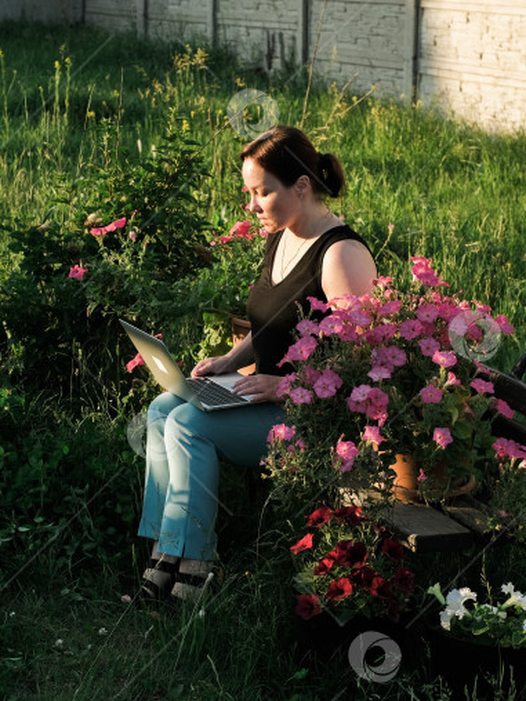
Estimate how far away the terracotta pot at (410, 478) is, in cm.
344.1
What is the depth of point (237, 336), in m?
4.436
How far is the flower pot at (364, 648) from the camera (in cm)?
323.4
